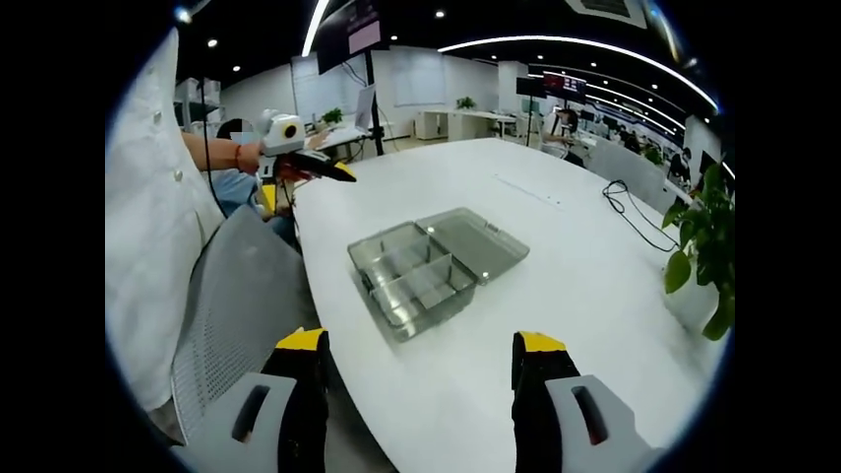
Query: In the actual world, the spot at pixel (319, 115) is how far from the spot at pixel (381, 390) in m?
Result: ~5.286 m.
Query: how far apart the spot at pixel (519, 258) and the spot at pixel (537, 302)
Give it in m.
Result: ~0.070 m.
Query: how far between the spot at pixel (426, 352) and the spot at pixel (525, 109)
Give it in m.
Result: ~4.033 m.
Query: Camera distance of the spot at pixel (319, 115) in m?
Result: ~3.792 m.
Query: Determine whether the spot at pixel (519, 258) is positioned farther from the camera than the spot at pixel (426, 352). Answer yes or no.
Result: Yes.
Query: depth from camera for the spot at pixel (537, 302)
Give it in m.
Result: ~0.251 m.
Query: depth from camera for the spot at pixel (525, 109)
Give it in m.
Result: ~2.814 m.
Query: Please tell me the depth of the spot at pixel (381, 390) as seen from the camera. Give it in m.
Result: ~0.177 m.
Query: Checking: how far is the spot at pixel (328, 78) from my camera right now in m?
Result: ~3.395 m.
